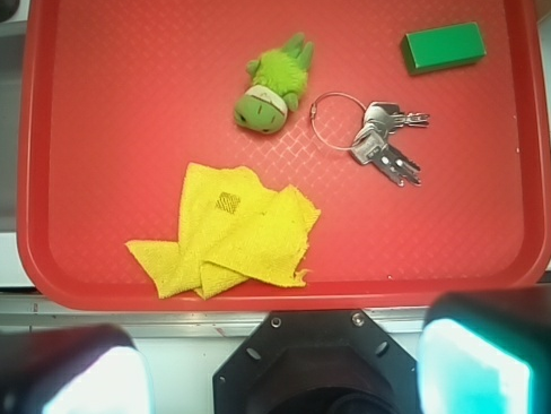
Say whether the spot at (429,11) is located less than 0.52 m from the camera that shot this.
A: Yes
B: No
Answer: A
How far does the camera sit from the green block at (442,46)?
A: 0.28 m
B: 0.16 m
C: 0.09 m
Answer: A
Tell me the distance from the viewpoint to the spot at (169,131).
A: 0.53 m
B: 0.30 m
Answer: B
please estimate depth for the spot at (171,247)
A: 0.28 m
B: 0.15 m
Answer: A
